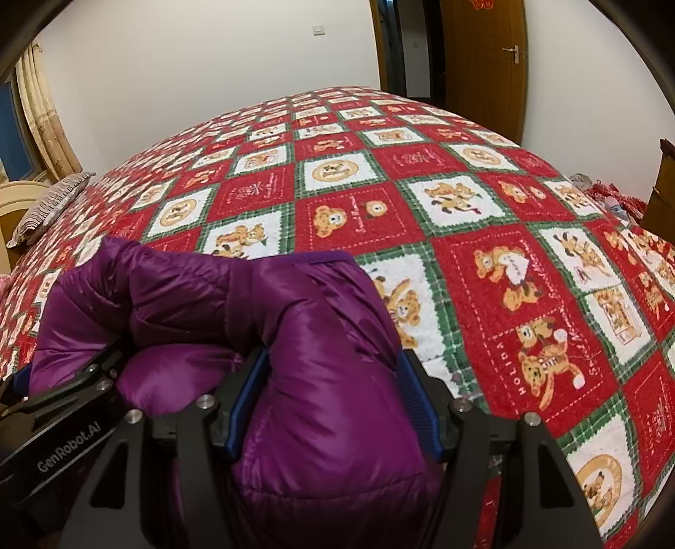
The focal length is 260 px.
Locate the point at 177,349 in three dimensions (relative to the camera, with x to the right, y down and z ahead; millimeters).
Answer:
(-69, 28, 100)

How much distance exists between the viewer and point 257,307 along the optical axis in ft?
0.327

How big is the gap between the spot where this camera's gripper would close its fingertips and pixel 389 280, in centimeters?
5.9

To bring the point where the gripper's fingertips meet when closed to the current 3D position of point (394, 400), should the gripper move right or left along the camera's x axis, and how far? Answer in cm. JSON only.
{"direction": "right", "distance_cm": 2.1}

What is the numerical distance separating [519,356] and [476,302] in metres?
0.041

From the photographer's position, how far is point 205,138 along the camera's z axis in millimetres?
555

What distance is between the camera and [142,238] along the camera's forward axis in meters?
0.244

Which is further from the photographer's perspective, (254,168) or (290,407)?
(254,168)

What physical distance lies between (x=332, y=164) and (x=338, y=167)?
14mm

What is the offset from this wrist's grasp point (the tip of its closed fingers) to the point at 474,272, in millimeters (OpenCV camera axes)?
(90, -47, 16)

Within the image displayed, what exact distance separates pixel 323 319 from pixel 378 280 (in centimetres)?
7.4

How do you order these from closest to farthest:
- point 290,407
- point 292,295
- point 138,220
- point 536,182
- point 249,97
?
point 290,407
point 292,295
point 536,182
point 138,220
point 249,97

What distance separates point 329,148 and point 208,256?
27.6cm

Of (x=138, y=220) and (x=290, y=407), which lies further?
(x=138, y=220)

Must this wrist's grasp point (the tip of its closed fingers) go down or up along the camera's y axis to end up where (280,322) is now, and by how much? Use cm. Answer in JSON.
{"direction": "up", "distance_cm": 2.4}

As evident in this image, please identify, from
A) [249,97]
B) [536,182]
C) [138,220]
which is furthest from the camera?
[249,97]

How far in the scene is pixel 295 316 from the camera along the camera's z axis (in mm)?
89

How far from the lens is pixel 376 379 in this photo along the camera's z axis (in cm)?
8.7

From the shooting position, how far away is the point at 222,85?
1321 millimetres

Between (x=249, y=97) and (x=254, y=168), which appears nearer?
(x=254, y=168)

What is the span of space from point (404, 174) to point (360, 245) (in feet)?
0.388

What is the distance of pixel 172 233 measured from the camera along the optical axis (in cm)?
23.7

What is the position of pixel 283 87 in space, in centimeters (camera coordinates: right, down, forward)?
(-34.5, -148.7, 146.6)

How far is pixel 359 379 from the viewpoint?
2.97 inches

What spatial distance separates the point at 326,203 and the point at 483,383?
18.6 centimetres

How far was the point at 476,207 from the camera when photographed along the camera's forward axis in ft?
0.618

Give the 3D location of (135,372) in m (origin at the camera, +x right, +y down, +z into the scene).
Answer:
(-0.086, 0.037, 0.086)
